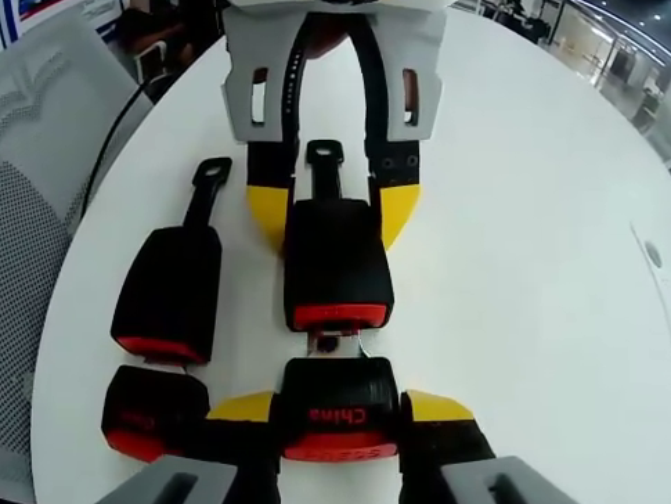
Prompt: If I drew a straight line from the point at <475, 148> to the point at <93, 346>, how long would it be (centimetres)?
Response: 35.2 cm.

Prompt: The point at <475, 148> is it farther from camera than the point at <388, 236>?
Response: Yes.

Prompt: depth of the point at <93, 346>
Report lengths in centimetres.
Response: 12.9 cm.

Prompt: distance from camera to the point at <419, 252> (centimetres)?
Response: 18.5 cm.

Prompt: Does the point at <371, 481> or the point at <407, 191> sit farther from the camera?
Response: The point at <407, 191>.

Prompt: what depth is the point at <526, 104> at
Report lengths in centimetres.
Response: 32.2 cm.

